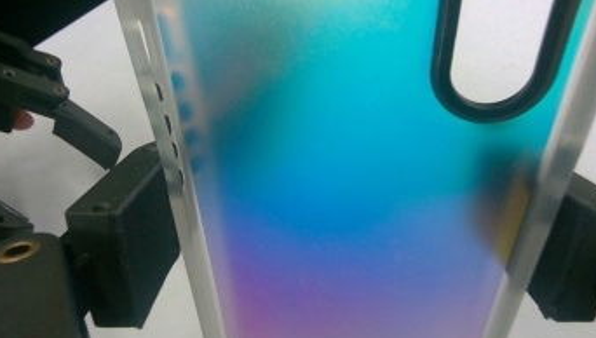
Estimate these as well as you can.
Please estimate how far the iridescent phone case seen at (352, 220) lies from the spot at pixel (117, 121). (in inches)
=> 11.3 inches
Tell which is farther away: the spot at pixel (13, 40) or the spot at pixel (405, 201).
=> the spot at pixel (13, 40)
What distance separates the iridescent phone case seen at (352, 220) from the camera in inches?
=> 3.1 inches
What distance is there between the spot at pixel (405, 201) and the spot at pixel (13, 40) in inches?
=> 9.2 inches
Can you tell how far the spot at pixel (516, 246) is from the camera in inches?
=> 3.1 inches
